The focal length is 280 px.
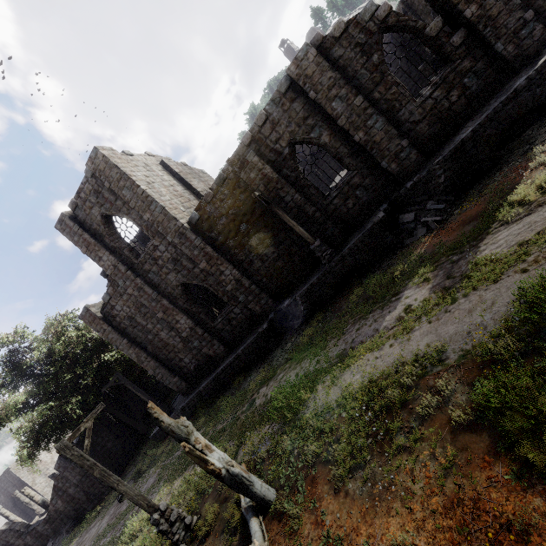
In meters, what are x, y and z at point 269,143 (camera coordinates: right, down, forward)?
(-0.18, -6.15, 13.19)

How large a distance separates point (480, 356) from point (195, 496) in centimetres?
1034

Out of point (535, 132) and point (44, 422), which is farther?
point (44, 422)

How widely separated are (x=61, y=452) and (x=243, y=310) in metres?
10.2

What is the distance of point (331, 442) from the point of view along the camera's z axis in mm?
6714

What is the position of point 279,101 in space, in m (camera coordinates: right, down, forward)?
(0.26, -7.73, 12.49)

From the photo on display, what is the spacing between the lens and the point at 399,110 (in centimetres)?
1183

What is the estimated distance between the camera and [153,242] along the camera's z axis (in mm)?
16126

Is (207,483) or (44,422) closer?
(207,483)

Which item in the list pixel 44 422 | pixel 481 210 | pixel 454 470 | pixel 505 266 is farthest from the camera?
pixel 44 422

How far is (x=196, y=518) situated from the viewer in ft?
28.3

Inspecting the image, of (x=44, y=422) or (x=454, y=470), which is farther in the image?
(x=44, y=422)

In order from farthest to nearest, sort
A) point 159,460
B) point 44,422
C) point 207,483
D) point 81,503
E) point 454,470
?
1. point 81,503
2. point 44,422
3. point 159,460
4. point 207,483
5. point 454,470

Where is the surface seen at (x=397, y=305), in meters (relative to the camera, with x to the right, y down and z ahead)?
(3.83, 0.99, 8.59)

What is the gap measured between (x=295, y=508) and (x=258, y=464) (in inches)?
99.8

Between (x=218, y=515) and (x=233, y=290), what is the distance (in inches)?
392

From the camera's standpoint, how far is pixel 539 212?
6.63 meters

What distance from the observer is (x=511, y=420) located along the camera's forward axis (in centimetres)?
398

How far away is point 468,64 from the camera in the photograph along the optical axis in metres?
10.9

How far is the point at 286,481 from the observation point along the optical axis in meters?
6.94

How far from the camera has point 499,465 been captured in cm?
389

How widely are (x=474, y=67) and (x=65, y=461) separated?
33.9 metres

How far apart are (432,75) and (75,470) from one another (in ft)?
117
